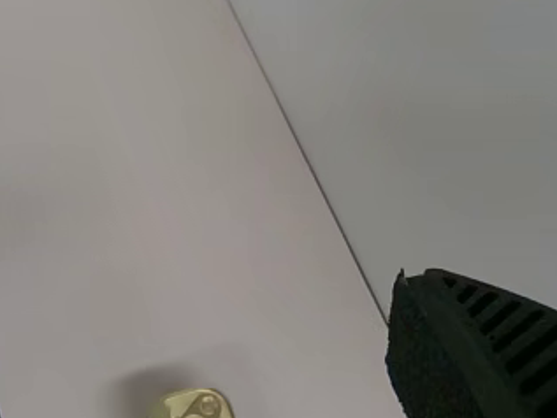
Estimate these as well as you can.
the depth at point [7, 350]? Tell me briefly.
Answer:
Around 0.445 m.
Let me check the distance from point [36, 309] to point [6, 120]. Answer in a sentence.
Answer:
They're about 0.160 m apart.
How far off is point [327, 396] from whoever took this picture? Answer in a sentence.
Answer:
It's 0.516 m away.
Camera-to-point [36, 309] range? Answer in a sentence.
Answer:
The camera is 0.465 m from point [36, 309].
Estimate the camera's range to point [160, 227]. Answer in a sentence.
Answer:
I'd say 0.533 m.
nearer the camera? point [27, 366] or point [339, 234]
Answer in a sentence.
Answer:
I'd say point [27, 366].
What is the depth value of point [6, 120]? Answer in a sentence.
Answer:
It's roughly 0.527 m from the lens.
